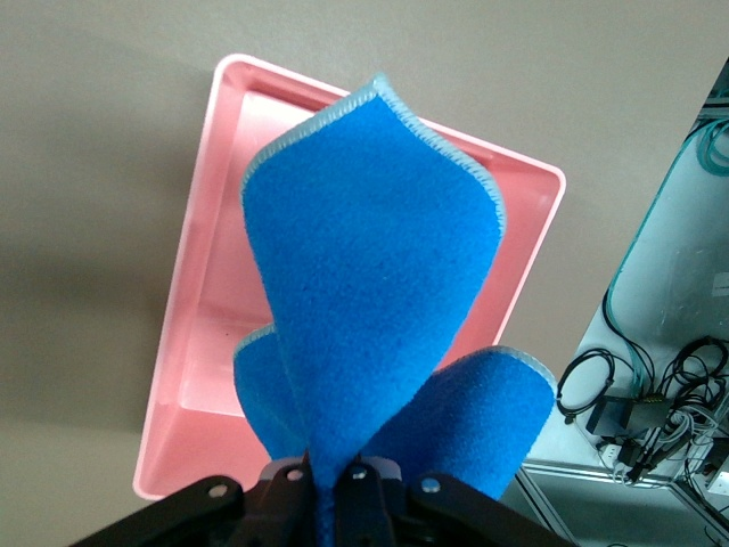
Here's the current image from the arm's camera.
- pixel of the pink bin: (188, 377)
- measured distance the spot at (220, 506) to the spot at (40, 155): 34.0 centimeters
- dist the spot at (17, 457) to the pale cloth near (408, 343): Not visible
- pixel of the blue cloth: (366, 296)
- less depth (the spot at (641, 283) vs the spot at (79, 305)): The spot at (79, 305)
